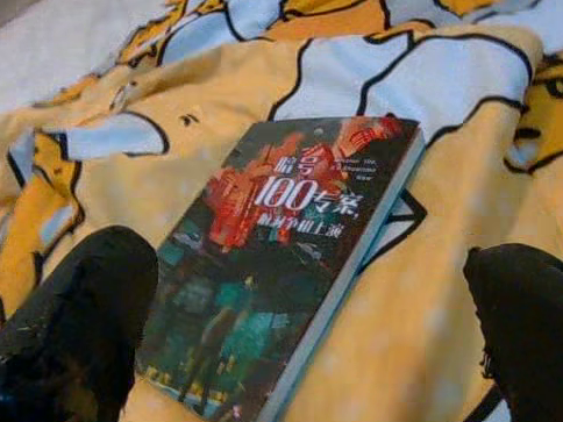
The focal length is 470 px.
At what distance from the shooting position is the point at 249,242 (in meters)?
0.274

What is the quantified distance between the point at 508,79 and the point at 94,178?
275mm

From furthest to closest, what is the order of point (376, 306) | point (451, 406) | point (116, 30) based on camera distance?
point (116, 30), point (376, 306), point (451, 406)

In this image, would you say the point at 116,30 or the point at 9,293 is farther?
the point at 116,30

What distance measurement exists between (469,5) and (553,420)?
39.6cm

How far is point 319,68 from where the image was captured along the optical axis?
1.177 feet

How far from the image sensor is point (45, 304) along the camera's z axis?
67mm

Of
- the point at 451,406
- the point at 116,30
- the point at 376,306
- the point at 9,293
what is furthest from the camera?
the point at 116,30

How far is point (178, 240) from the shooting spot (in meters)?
0.307

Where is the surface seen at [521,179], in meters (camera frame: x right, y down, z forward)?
(0.120, -0.016, 0.235)

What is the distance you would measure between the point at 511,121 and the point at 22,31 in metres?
1.139

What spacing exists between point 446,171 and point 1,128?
18.07 inches

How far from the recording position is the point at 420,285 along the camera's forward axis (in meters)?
0.203

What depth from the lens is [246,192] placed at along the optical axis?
0.307 m

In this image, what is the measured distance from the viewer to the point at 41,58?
0.849 metres

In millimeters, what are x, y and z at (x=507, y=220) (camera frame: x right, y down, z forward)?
(105, 4, 219)

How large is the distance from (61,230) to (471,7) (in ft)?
1.206

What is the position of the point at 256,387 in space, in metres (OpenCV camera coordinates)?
(-0.011, 0.077, 0.205)

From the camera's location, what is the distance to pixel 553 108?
267 millimetres

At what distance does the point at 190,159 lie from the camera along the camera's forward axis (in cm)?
34.6

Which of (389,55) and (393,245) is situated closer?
(393,245)

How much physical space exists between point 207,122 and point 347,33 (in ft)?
0.531
